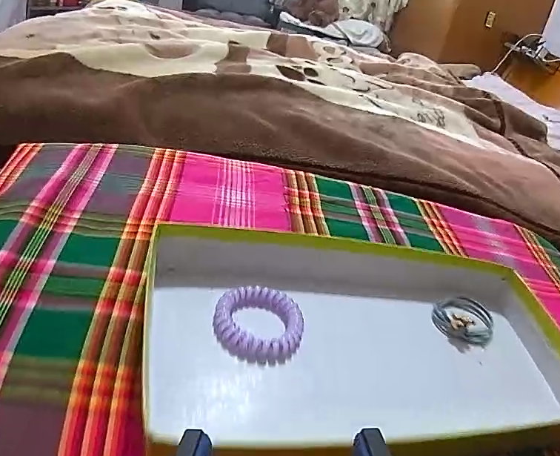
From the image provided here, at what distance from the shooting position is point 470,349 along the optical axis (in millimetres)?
287

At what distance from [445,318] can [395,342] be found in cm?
5.2

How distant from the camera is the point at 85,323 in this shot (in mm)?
230

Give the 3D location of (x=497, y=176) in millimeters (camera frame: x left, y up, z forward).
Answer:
(-450, 124, 878)

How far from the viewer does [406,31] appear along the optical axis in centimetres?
254.9

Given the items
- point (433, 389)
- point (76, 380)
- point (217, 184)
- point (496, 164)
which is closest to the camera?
point (76, 380)

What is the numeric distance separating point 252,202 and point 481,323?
0.21 m

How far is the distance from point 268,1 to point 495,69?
1372mm

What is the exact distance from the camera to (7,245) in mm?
262

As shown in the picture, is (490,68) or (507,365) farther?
(490,68)

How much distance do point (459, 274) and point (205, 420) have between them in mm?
230

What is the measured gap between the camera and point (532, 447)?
21.8cm

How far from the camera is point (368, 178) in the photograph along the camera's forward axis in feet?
2.52

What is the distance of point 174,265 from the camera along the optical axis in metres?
0.28

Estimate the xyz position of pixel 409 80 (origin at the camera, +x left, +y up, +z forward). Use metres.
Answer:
(-0.403, 0.486, 1.370)

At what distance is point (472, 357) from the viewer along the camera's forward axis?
0.924 ft

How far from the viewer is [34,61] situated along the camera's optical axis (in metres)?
0.69

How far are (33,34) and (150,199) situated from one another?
77.1cm

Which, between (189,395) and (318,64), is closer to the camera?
(189,395)

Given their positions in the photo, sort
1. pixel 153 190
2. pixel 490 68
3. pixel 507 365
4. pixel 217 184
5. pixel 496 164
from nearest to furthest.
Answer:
pixel 507 365
pixel 153 190
pixel 217 184
pixel 496 164
pixel 490 68

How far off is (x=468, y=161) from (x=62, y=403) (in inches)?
35.33

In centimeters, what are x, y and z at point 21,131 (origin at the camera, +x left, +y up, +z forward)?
(40.0, 17.0, 62.4)

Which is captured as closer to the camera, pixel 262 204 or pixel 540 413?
pixel 540 413
